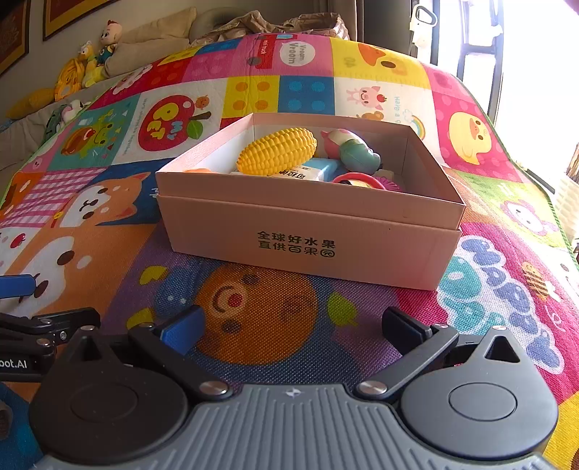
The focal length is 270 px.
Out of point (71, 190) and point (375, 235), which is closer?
point (375, 235)

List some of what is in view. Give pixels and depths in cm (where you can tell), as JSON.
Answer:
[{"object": "red ring", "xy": [358, 181]}, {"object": "pink-and-green soft toy", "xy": [353, 148], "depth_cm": 23.4}, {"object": "yellow toy corn", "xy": [277, 151], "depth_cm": 19.4}, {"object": "blue-and-white carton", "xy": [311, 172], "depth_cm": 21.0}, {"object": "bright window", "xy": [536, 72]}, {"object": "tan cardboard box", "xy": [311, 231], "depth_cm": 16.1}]

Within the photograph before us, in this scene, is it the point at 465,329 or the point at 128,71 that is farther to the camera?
the point at 128,71

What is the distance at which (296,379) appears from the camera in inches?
4.98

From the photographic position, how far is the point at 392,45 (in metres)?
0.780

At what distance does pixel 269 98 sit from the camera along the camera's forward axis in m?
0.438

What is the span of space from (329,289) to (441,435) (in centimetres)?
14.0

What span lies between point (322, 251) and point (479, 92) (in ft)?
10.074

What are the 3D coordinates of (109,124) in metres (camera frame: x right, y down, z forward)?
(-0.399, -0.259, 0.439)

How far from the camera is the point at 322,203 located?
0.490ft

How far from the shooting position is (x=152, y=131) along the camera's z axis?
1.397 feet

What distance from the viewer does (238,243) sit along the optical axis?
0.180 metres

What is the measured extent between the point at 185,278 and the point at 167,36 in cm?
134.1

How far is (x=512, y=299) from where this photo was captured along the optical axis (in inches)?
6.04

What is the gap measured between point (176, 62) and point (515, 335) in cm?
71.5

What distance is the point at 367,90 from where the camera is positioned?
43.7cm

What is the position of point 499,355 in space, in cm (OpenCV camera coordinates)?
(7.1, 3.9, 6.7)

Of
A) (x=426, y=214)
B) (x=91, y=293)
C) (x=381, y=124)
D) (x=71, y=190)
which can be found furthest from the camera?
(x=71, y=190)
